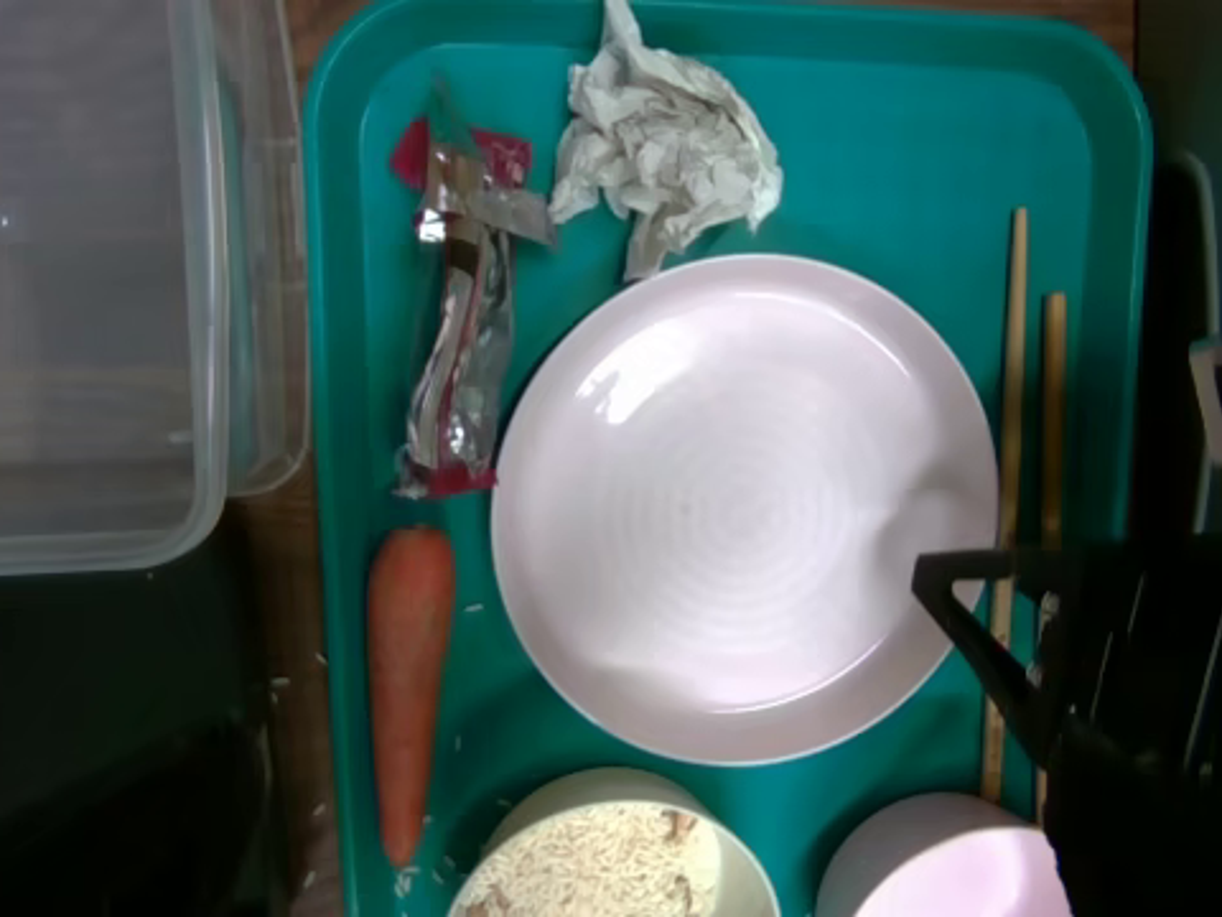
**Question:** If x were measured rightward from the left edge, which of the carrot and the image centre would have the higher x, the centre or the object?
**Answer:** the centre

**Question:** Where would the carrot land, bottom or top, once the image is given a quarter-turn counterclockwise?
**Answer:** bottom

